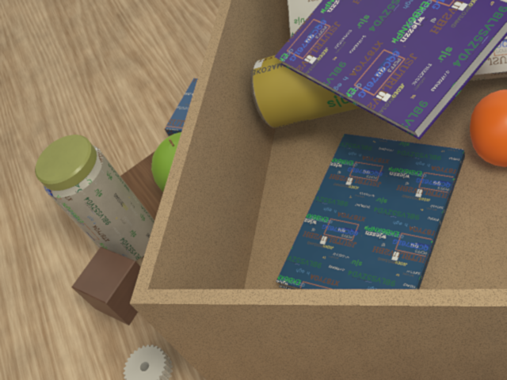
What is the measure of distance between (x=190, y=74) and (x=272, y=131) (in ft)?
0.626

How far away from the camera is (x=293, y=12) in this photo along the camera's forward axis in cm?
72.1

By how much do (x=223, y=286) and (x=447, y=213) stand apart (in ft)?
0.737

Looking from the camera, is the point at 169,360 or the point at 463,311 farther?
the point at 169,360

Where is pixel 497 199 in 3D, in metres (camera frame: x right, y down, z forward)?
(0.231, 0.009, 0.620)

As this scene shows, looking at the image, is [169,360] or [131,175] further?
[131,175]

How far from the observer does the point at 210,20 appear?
0.949m

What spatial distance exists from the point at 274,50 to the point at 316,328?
42.1 cm

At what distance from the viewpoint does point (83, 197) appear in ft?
2.060

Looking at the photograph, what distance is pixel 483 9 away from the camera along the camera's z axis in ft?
1.757

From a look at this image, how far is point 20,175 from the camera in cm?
87.8

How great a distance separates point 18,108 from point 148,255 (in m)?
0.575

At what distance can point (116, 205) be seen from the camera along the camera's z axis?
658 millimetres

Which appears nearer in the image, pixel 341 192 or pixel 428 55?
pixel 428 55

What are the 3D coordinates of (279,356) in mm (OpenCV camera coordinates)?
(20, 130, 510)

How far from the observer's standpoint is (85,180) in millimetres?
622

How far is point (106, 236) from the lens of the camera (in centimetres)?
67.6
